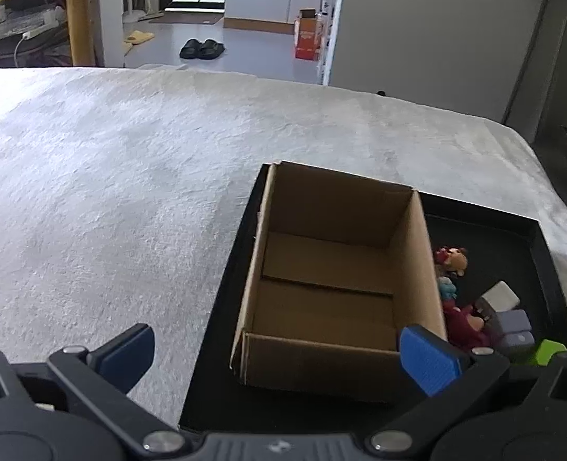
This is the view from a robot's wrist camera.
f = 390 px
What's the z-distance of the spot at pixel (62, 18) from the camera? 47.5 in from the camera.
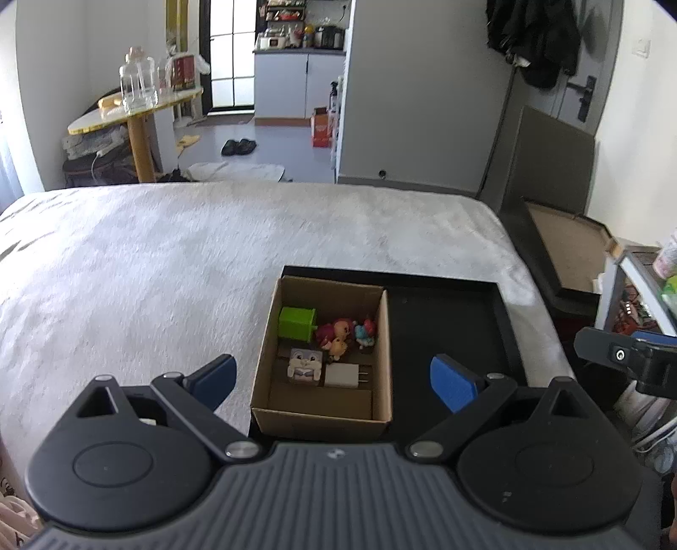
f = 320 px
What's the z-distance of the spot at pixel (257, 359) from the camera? 16.6 in from the camera.
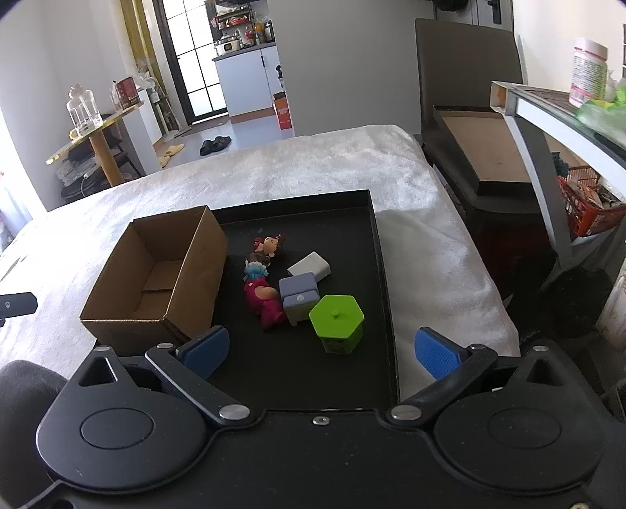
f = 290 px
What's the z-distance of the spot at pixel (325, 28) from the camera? 45.3 in from the camera.
